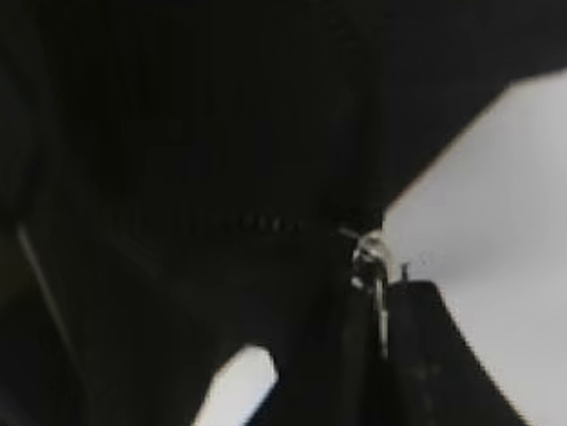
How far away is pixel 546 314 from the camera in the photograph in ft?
0.955

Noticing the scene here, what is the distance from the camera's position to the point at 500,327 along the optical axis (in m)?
0.293

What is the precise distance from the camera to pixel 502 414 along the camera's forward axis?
85 mm

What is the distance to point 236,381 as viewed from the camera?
0.300 m

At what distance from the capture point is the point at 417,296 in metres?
0.112

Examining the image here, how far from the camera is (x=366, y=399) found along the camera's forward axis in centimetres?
9.4

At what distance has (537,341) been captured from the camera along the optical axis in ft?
0.958
